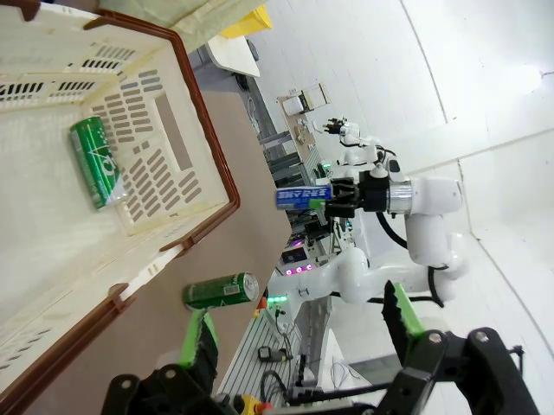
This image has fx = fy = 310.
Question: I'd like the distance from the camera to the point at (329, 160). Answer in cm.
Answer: 392.9 cm

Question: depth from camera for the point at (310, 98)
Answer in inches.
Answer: 115.1 in

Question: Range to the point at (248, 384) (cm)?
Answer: 87.8 cm

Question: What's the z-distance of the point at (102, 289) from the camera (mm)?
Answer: 215 mm

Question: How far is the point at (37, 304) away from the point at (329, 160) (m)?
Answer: 3.858 m

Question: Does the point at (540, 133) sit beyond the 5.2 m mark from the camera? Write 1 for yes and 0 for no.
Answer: 0

